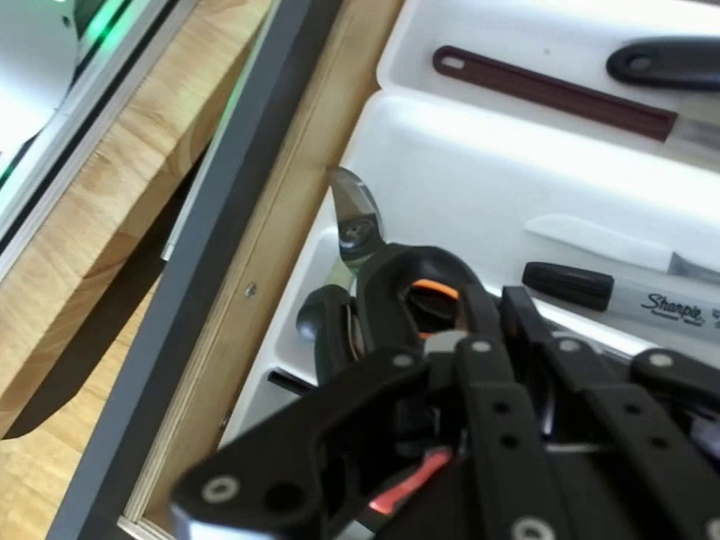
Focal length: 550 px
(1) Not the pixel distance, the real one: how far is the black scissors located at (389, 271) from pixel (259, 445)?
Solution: ~8.2 centimetres
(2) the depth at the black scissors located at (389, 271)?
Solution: ~16.9 centimetres
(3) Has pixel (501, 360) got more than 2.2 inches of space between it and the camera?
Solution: yes
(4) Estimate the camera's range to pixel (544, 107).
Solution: ~34.9 centimetres
